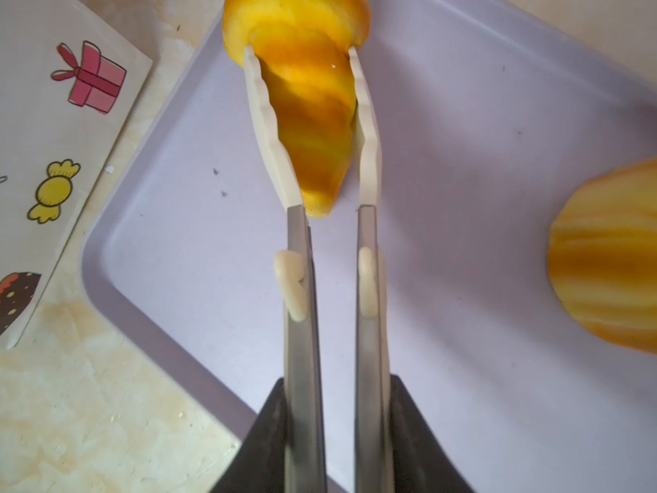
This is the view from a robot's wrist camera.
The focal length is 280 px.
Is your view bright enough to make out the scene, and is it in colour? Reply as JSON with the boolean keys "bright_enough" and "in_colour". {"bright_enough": true, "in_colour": true}
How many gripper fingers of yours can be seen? Two of my gripper fingers can be seen.
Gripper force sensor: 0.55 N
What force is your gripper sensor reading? 0.55 N
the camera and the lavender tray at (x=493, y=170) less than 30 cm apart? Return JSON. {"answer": true}
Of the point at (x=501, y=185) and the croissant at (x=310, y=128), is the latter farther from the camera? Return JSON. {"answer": false}
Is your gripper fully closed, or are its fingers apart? Fingers apart, partly open
